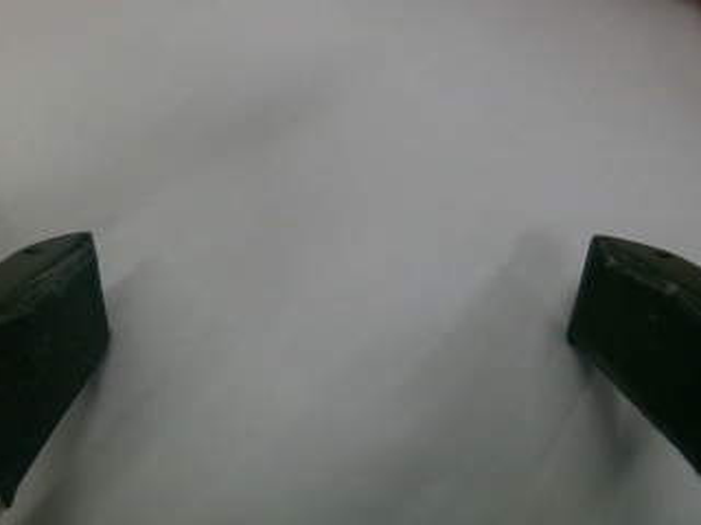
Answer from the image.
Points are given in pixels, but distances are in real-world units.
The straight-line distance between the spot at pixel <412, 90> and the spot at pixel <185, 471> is 3.9 inches.
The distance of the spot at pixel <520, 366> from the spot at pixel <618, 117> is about 2.8 inches.
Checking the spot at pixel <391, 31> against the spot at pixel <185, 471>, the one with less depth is the spot at pixel <185, 471>.
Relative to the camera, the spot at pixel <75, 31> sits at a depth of 4.6 inches.
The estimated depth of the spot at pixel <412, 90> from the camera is 4.7 inches.
